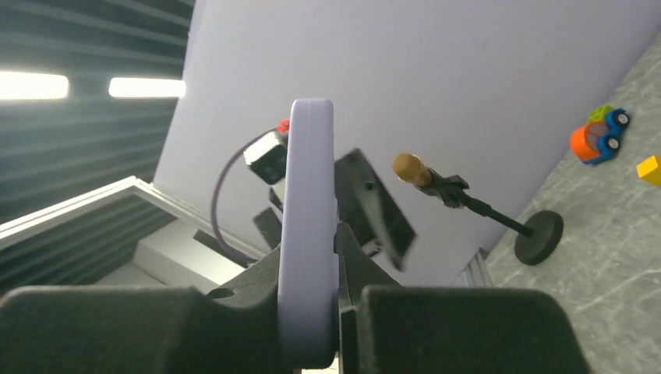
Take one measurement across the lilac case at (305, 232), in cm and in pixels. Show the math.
True span ~ 1.2 cm
Endpoints: (282, 232), (333, 234)
Apparent span = sqrt((333 - 282)**2 + (234 - 232)**2) = 51 px
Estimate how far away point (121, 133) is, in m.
2.626
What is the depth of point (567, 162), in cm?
66.2
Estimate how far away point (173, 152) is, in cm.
93.4
